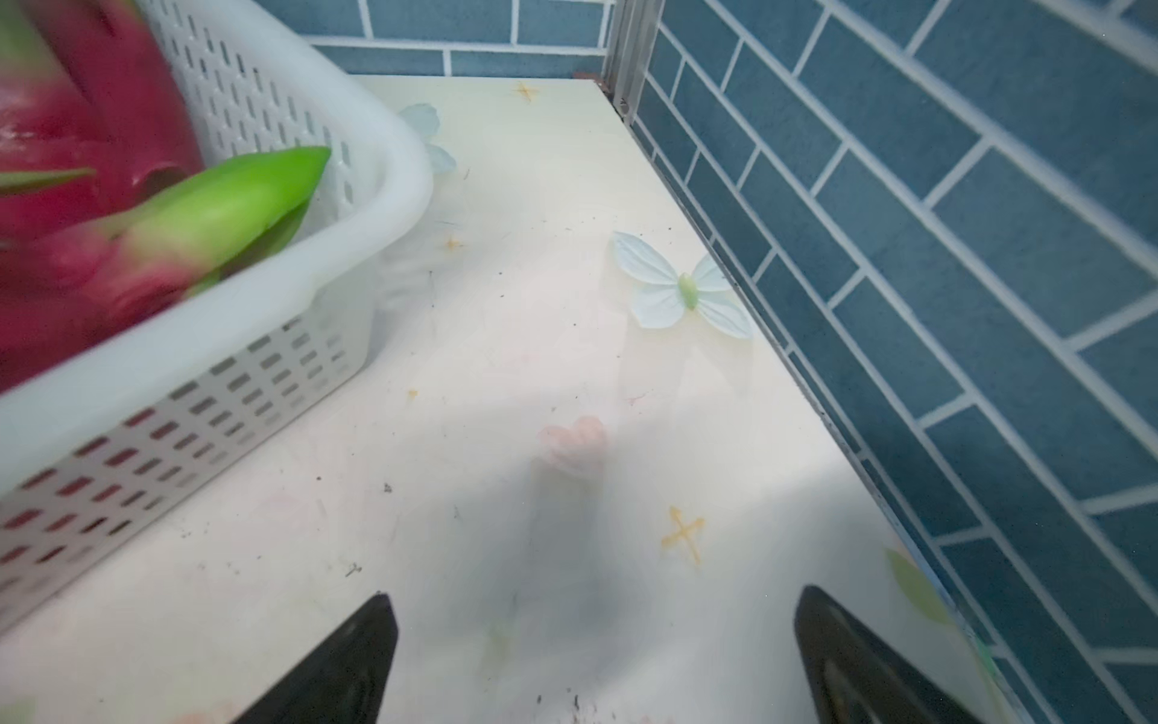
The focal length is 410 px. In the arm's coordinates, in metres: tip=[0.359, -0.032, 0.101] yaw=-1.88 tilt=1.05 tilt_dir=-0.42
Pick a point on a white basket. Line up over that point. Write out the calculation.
White basket: at (106, 408)
Where the gripper would land: (547, 630)
Offset right in the picture ≈ -0.104 m
Offset up in the picture ≈ 0.031 m
Picture right, in the arm's axes = (cos(yaw), sin(yaw)) = (cos(-1.88), sin(-1.88)) = (-0.304, -0.953)
Picture up, in the arm's axes = (-sin(yaw), cos(yaw)) = (0.953, -0.304)
Move = offset right × picture right + offset up × picture up = -0.104 × (-0.304, -0.953) + 0.031 × (0.953, -0.304) = (0.061, 0.090) m
Target = tip + move = (0.359, -0.032) + (0.061, 0.090) = (0.420, 0.058) m
Length of the move = √(0.061² + 0.090²) = 0.109 m
Lined up before moving (within 0.02 m)? 0.109 ≥ 0.02, so no
